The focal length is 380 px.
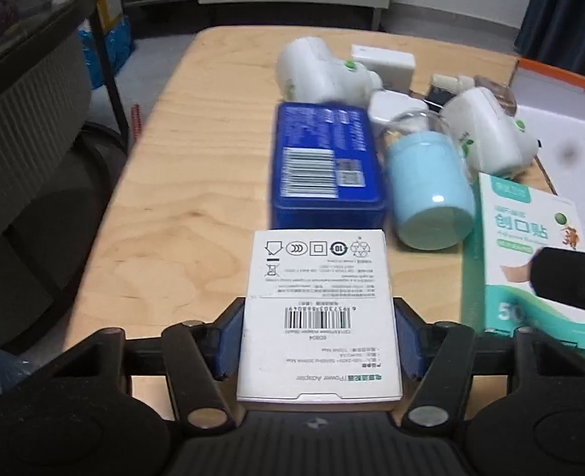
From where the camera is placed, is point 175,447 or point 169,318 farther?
point 169,318

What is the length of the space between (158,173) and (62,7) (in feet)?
0.818

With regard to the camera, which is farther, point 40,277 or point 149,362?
point 40,277

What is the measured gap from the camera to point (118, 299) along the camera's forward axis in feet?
0.491

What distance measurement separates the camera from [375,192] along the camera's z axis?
0.157 metres

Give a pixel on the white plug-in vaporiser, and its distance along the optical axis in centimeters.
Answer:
(487,133), 17.7 centimeters

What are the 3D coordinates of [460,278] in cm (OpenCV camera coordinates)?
(7.7, 1.9, 16.1)

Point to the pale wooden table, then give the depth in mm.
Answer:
[191,204], 183 mm

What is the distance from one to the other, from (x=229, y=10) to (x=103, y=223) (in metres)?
1.210

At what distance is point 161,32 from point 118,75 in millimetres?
275

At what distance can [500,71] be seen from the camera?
0.969 ft

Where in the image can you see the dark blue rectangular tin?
[326,159]

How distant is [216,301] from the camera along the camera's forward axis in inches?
5.96

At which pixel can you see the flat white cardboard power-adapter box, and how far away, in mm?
[318, 279], 133 mm

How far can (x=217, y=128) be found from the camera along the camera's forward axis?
0.220 metres

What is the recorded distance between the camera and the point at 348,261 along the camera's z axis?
0.449ft

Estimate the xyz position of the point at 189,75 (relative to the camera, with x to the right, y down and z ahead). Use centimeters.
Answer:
(-8.1, -12.3, 26.2)

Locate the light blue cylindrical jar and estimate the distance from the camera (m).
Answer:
(430,189), 0.154 m

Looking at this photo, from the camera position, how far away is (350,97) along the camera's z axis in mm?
201

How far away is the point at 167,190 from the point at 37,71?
0.277 m

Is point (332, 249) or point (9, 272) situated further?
point (9, 272)

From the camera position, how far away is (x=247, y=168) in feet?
0.651
